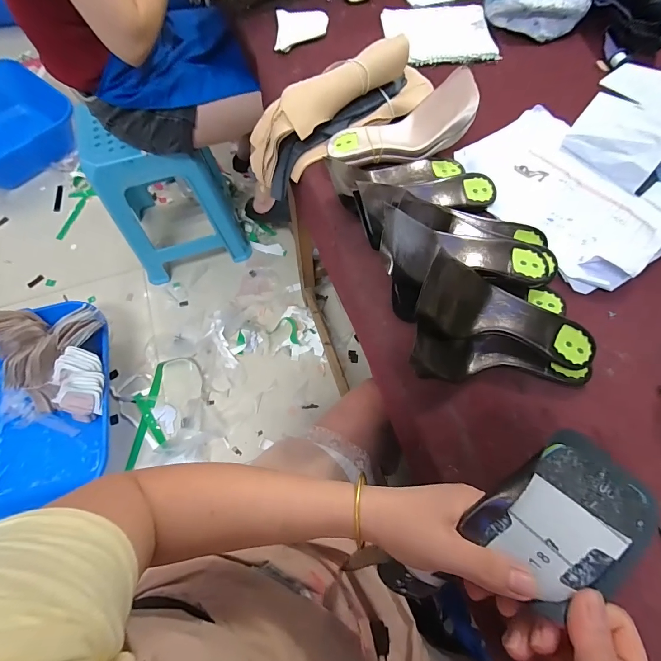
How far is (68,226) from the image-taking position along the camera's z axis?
141.0cm

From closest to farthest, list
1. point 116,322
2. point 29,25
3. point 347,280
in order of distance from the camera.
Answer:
point 347,280
point 29,25
point 116,322

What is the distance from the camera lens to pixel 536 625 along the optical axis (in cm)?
23.4

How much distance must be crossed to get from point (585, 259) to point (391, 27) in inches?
22.65

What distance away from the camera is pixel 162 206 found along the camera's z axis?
4.661ft

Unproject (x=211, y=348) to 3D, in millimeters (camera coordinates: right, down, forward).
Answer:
(-395, 61, 1181)

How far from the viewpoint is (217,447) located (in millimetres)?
1055

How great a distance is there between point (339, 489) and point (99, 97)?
935 millimetres

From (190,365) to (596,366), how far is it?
106.9 centimetres

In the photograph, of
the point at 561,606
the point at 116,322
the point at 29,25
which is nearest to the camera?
the point at 561,606

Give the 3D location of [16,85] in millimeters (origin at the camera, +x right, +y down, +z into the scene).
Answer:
(-1397, -1091, 1586)

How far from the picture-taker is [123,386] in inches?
44.83

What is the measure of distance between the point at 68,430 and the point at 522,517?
125.9 cm

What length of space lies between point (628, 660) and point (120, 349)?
4.271 feet

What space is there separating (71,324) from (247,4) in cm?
89.6

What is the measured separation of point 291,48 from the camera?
0.664 m

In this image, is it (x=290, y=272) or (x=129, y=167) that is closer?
(x=129, y=167)

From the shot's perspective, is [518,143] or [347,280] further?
[518,143]

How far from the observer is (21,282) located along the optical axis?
1.287 m

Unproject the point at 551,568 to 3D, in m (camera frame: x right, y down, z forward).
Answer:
(0.142, 0.153, 0.229)

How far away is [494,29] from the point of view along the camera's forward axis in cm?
68.1

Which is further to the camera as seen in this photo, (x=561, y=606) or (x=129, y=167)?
(x=129, y=167)

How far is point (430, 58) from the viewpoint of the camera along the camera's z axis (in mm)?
664
